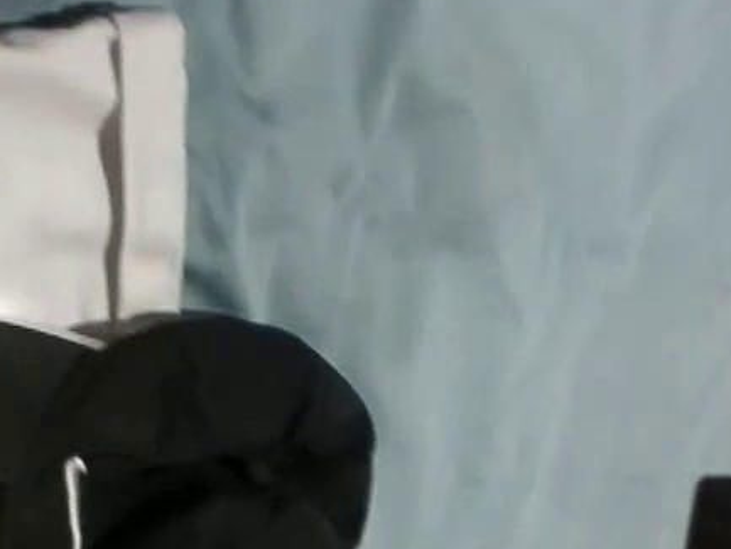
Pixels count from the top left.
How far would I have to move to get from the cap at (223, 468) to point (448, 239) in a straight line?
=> Best guess: 187 mm.
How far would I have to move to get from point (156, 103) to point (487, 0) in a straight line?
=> Best guess: 207 mm.
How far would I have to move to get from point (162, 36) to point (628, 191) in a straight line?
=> Best guess: 349 mm.
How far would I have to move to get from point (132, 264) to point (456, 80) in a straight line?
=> Best guess: 201 mm.
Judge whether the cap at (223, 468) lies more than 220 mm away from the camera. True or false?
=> true
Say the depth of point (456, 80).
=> 601 mm.
